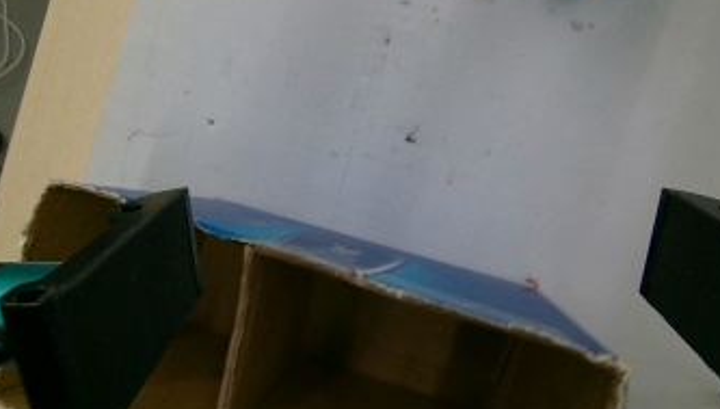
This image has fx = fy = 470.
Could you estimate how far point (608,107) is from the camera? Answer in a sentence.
The camera is 32.4 cm from point (608,107).
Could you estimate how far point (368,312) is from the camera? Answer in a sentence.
The camera is 34.4 cm from point (368,312).
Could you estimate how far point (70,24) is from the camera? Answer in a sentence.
The camera is 40.8 cm from point (70,24).
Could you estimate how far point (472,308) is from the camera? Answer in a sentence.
The camera is 18.2 cm from point (472,308).
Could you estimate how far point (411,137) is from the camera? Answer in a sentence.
The camera is 34.4 cm from point (411,137).
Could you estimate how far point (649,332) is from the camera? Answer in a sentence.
The camera is 31.8 cm from point (649,332).
